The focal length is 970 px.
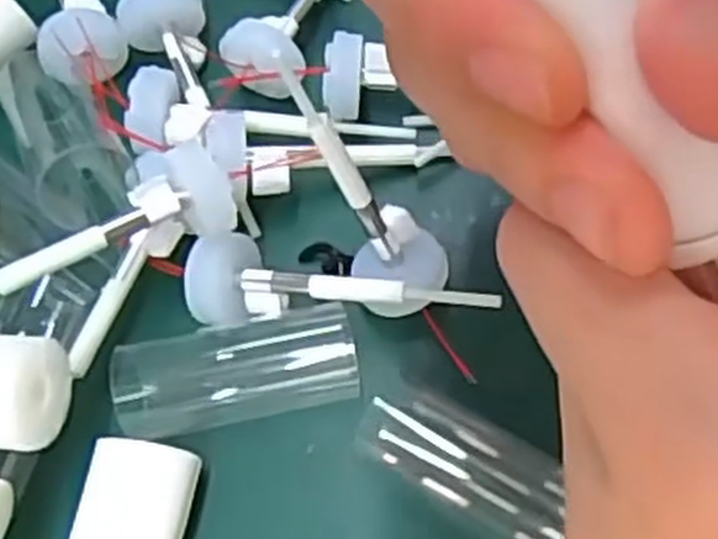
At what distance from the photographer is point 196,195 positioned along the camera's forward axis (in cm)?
20.4

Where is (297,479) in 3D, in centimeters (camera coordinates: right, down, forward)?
(-1.3, 4.4, 20.9)

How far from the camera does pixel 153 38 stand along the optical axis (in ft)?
0.81

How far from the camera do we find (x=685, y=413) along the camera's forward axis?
3.83 inches

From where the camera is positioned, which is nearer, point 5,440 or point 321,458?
point 5,440

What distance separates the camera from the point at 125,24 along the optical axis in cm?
24.4

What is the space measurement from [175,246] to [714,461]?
5.90 inches

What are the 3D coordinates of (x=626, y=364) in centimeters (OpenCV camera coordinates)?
(2.9, 1.0, 10.4)

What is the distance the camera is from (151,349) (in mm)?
208

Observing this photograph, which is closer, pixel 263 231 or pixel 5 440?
pixel 5 440

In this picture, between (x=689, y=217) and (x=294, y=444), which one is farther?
(x=294, y=444)

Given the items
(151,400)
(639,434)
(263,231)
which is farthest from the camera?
(263,231)

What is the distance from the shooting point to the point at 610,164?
10.4 cm

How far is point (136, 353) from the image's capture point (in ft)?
0.68

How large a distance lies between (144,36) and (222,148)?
0.05 meters

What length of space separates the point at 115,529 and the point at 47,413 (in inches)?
1.08

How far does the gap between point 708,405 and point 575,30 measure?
0.04 meters

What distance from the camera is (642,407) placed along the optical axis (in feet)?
0.33

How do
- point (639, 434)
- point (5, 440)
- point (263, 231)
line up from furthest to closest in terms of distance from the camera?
point (263, 231)
point (5, 440)
point (639, 434)

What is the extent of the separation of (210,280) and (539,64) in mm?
125

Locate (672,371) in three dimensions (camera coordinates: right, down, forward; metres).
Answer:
(0.033, 0.011, 0.100)

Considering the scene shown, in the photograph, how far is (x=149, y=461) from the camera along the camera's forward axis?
20.1cm
